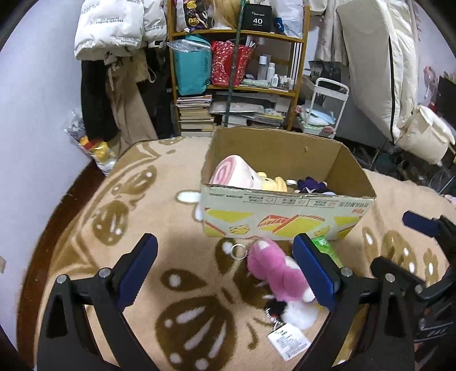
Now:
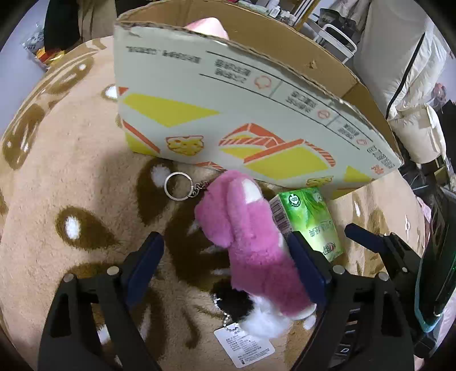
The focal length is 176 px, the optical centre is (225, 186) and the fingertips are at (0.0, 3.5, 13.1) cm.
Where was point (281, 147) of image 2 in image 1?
[289, 221]
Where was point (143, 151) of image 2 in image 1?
[216, 235]
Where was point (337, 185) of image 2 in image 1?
[336, 229]
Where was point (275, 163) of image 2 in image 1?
[289, 229]
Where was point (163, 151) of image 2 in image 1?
[228, 234]
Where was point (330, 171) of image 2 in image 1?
[324, 224]
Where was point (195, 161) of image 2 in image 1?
[246, 237]
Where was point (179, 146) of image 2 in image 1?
[237, 230]
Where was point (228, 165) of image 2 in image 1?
[265, 236]
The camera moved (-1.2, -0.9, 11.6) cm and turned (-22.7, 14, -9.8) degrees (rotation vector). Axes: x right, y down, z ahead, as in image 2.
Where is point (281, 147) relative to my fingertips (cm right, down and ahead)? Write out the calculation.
Match in image 1: (289, 221)
Lens distortion: small
Without the rotation = (289, 221) rotated by (22.7, -14, 9.8) degrees = (242, 157)
Disparity in x = 242 - 281 = -39 px
Pixels from centre = 242 - 225 = 17 px
Depth = (focal length * move right - pixels from centre * move ahead) / disparity = (176 * (-1.2) - 17 * 11.6) / (-39) = (-211.2 - 197.2) / (-39) = -408.4 / (-39) = 10.5 cm
Right of the camera ≈ 3.5 cm
Down from the camera ≈ -2.4 cm
Offset = (right, down, depth) - fingertips = (3.5, -2.4, 10.5) - (0.0, 3.5, 13.1) = (3.5, -5.9, -2.6) cm
If I closed now, would that point be between the fingertips? no
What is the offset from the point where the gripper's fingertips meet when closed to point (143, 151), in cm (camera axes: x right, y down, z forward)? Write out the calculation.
Match in image 1: (216, 235)
Lens distortion: too large to triangulate
Depth by eye ≈ 13.1 cm
Right of the camera ≈ -6.7 cm
Down from the camera ≈ -2.9 cm
Offset = (right, down, depth) - fingertips = (-6.7, -2.9, 13.1) - (0.0, 3.5, 13.1) = (-6.7, -6.4, 0.0) cm
If I closed now, would that point be between the fingertips? no
